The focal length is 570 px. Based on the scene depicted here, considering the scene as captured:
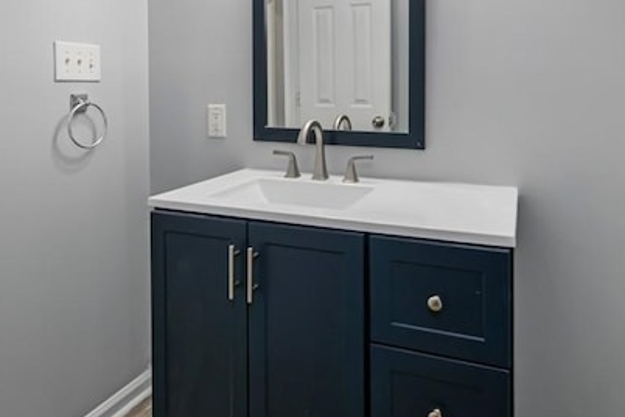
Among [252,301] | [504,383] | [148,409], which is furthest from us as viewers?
[148,409]

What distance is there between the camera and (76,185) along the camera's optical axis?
6.19ft

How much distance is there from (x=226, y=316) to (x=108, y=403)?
2.90 feet

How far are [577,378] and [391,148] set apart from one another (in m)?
0.86

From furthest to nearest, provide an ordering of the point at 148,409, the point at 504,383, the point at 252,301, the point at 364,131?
the point at 148,409, the point at 364,131, the point at 252,301, the point at 504,383

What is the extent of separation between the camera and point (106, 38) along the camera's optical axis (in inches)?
76.5

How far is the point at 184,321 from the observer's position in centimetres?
156

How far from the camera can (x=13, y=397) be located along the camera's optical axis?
172cm

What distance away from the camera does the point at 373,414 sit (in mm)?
1335

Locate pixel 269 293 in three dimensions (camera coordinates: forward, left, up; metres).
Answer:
(1.43, 0.10, -0.21)

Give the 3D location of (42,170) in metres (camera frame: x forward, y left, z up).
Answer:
(1.75, 0.81, 0.12)

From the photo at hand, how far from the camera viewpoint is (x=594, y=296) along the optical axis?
1.57 m

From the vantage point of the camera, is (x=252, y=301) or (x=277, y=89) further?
(x=277, y=89)

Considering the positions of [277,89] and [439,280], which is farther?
[277,89]

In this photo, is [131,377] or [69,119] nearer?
[69,119]

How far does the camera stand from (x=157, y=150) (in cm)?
217

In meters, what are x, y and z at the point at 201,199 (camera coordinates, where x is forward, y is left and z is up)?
(1.53, 0.29, 0.02)

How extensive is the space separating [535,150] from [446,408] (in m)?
0.77

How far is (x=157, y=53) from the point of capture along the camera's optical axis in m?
2.12

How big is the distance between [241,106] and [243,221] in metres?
0.68

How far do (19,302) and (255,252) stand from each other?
0.79 meters

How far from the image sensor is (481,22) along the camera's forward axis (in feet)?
5.28

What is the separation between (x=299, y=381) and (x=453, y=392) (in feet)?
1.24
